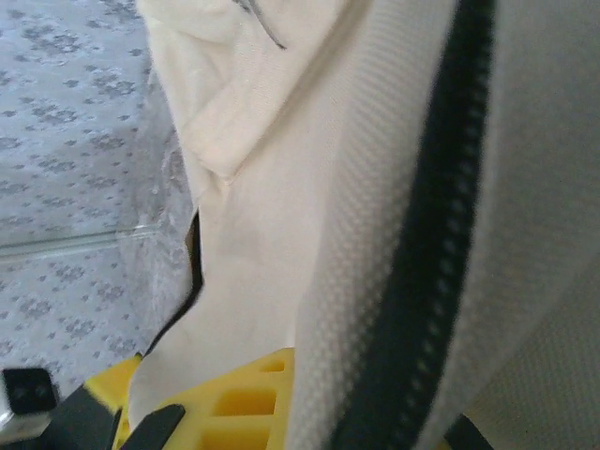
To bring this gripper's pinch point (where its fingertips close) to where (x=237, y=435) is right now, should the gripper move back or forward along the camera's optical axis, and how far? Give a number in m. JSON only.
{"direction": "back", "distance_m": 0.034}

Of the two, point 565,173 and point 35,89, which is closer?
point 565,173

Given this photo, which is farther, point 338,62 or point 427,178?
point 338,62

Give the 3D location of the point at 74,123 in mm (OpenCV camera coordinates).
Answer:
(-307, -138, 491)

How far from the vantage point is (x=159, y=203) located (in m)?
0.483

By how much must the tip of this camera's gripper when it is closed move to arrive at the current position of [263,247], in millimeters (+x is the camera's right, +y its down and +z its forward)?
(-22, -23, 112)

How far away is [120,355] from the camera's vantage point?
2.367 feet

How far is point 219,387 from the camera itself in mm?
70

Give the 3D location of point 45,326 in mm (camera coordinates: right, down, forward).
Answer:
(-481, 190, 681)

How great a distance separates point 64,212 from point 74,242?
0.107 metres

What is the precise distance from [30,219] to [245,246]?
0.637 meters

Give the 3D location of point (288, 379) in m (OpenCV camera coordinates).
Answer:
(-0.003, 0.030, 0.072)

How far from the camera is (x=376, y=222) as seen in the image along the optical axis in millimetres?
54

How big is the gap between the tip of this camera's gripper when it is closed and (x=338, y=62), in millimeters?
116

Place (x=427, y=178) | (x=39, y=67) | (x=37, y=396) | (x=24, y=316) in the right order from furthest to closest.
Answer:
(x=24, y=316) > (x=39, y=67) > (x=37, y=396) > (x=427, y=178)

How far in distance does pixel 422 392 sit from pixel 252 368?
0.135 ft

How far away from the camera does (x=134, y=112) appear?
0.510 meters

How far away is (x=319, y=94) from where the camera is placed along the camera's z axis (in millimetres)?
160

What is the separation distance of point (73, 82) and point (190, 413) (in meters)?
0.495

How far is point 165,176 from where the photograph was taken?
1.471 ft

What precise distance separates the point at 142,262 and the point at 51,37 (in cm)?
34.8

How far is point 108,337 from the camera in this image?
2.376ft

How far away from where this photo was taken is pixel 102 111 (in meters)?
0.489

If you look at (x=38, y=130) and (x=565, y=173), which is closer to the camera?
(x=565, y=173)

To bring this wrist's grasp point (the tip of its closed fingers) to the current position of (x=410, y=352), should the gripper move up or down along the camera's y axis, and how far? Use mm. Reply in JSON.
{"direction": "up", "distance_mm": 18}

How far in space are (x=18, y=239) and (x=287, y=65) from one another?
0.778 meters

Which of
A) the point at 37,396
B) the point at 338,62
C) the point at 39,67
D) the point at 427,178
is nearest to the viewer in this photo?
the point at 427,178
